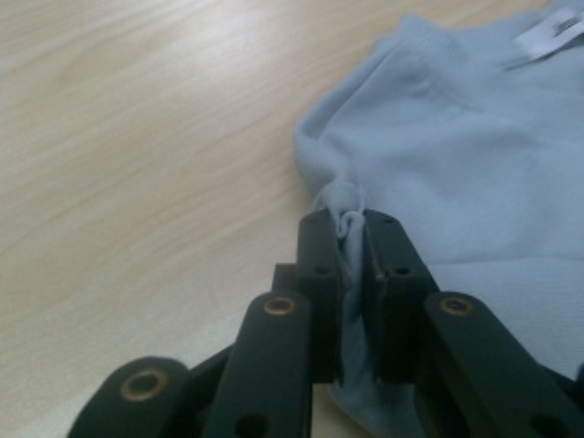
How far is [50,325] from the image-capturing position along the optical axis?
0.364 ft

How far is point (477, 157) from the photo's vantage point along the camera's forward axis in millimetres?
120

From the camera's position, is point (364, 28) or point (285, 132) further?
point (364, 28)

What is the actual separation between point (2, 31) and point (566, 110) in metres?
0.218

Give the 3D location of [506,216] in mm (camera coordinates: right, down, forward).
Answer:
(59, -1, 106)

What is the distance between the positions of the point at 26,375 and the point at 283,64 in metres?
0.131

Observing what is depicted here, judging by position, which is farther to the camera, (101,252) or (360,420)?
(101,252)

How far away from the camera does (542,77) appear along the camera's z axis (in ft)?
0.491

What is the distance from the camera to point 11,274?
0.117m

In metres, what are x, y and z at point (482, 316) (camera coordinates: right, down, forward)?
(0.034, 0.017, 0.069)

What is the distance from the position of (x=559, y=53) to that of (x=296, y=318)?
0.167 m

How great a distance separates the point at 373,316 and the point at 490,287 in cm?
3.3

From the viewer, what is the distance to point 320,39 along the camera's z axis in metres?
0.162

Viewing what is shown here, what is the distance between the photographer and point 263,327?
0.068m

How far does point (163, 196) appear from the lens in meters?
0.129

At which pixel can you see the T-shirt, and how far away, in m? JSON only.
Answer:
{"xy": [513, 183], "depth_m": 0.115}

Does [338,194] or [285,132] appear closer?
[338,194]

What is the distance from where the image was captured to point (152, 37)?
0.528 ft
